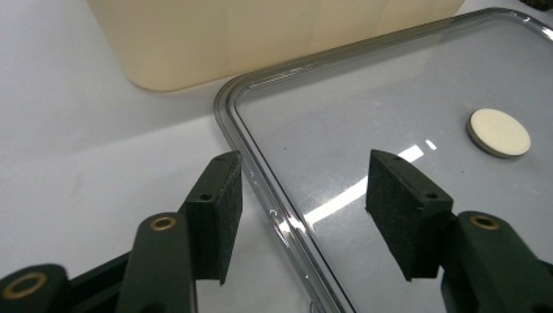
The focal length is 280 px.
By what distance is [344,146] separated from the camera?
156 millimetres

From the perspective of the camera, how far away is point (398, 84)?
0.191 m

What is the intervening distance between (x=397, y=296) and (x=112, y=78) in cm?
18.8

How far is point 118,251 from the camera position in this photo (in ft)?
0.375

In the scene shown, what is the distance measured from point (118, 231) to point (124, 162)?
0.035 meters

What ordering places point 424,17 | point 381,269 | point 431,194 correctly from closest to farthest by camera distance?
point 431,194 → point 381,269 → point 424,17

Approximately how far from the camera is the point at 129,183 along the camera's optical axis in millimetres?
131

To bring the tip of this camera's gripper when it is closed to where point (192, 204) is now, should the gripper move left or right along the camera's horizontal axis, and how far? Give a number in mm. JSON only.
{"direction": "left", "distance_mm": 31}

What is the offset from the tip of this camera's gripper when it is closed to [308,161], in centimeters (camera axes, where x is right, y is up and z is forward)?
(0.6, 0.4, 3.6)

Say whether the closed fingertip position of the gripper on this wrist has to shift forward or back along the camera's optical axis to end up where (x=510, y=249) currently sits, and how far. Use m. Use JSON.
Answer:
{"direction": "back", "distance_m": 0.057}

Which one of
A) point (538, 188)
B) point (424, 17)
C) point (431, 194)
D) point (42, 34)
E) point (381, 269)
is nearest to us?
point (431, 194)

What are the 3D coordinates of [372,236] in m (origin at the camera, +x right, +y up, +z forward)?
(0.044, -0.037, 0.128)

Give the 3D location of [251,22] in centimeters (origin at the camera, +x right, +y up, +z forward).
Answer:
(-1.3, 7.0, 14.7)

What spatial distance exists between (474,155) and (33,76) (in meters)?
0.260

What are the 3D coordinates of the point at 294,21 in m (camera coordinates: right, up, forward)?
(0.010, 0.076, 0.160)

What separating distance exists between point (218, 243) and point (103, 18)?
0.114 metres

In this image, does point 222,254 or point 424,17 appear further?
point 424,17

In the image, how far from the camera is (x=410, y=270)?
72 mm

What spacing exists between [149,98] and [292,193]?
0.324 ft

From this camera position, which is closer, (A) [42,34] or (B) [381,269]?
(B) [381,269]

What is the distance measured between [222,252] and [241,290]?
0.148 feet

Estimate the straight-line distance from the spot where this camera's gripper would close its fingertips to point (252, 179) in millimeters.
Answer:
35

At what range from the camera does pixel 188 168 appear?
5.46 inches

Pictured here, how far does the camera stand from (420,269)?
0.234 ft

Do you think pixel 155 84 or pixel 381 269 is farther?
pixel 155 84

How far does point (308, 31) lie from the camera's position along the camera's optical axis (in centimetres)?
17.2

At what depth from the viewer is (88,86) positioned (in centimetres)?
16.3
